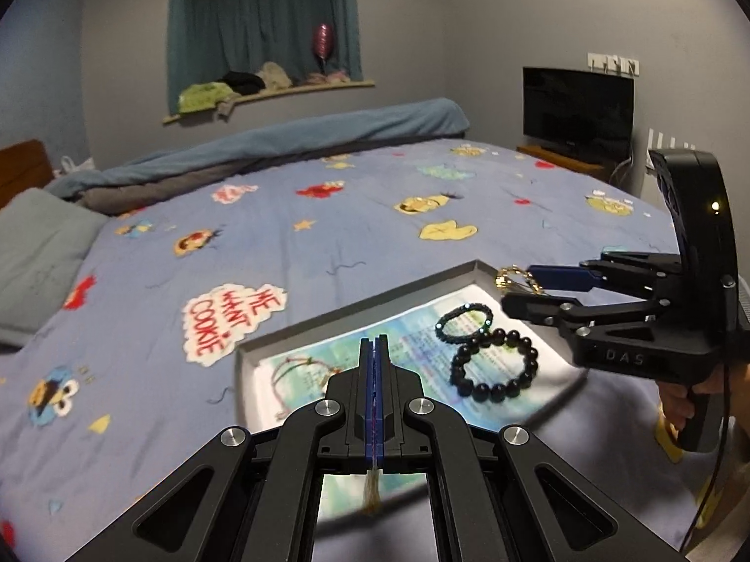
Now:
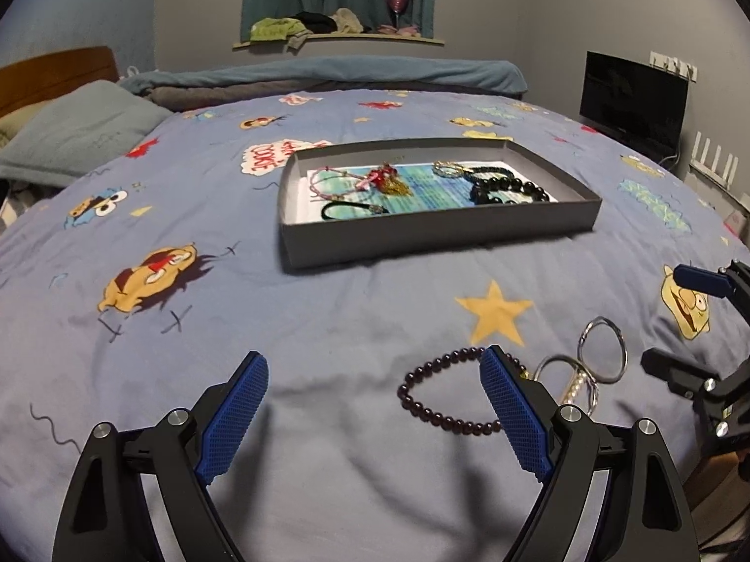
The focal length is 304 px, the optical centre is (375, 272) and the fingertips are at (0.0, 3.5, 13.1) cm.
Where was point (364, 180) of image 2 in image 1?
[326, 369]
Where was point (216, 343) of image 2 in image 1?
out of view
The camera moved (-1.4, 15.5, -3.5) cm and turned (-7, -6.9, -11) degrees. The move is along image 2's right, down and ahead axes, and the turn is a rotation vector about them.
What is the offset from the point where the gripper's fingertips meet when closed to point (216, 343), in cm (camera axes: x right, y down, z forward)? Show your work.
In image 1: out of view, so can't triangulate
Estimated depth ≈ 14.5 cm
Right of the camera ≈ -8.6 cm
Down from the camera ≈ 3.8 cm
From the fingertips = (right, down, depth) - fingertips = (-8.6, 3.8, 14.5) - (0.0, 3.5, 13.1) = (-8.6, 0.3, 1.4) cm
Would the fingertips close on that exact spot? no
